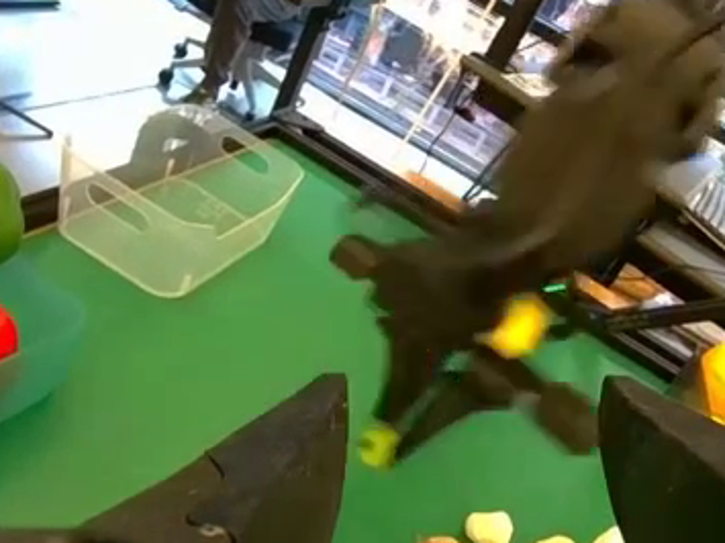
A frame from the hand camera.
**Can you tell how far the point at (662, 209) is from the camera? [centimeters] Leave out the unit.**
111.4

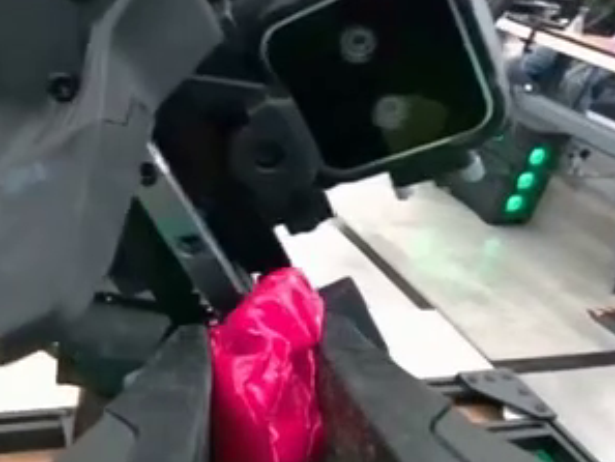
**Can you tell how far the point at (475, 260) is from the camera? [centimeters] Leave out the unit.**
315.3

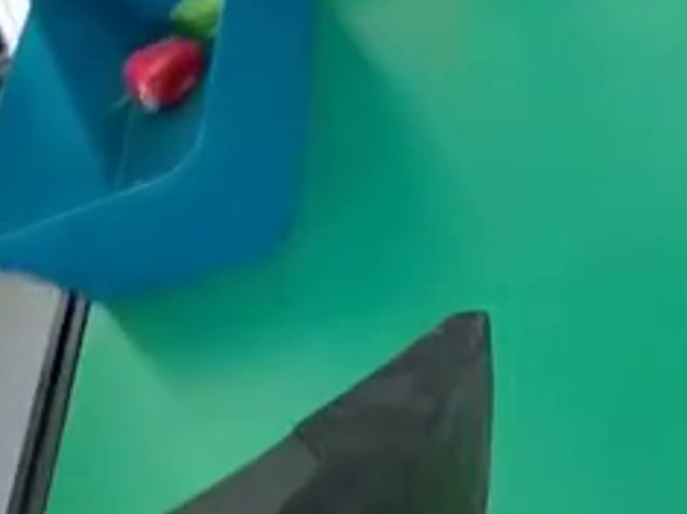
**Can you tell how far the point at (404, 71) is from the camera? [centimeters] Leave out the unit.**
43.0

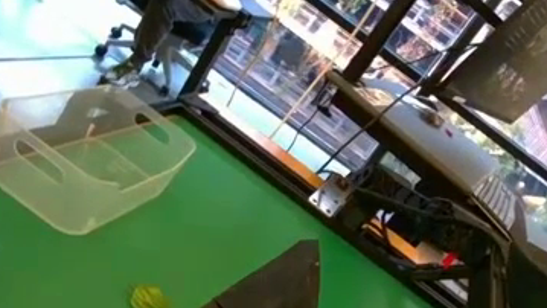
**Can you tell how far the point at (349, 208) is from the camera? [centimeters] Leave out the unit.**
87.4

